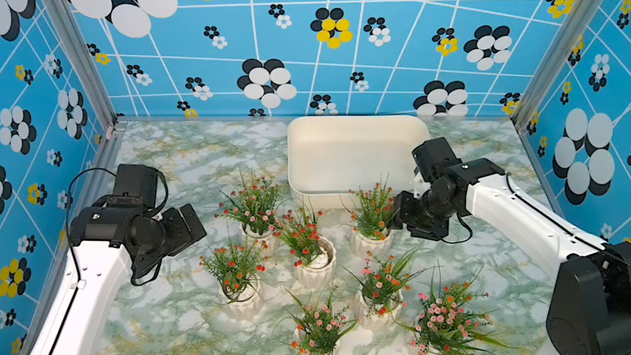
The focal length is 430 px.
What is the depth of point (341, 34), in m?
1.062
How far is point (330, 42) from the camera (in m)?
1.084
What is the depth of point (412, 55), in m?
1.110
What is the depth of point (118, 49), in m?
1.091
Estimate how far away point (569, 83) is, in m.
1.064
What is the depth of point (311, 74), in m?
1.163
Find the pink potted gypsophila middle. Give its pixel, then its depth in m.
(380, 299), 0.788 m
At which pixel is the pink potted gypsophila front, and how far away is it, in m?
(319, 326), 0.737 m
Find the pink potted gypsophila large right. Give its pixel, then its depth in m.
(449, 324), 0.717 m
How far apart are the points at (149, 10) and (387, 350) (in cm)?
90.3
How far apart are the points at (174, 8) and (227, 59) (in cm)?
17.5
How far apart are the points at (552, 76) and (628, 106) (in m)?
0.253
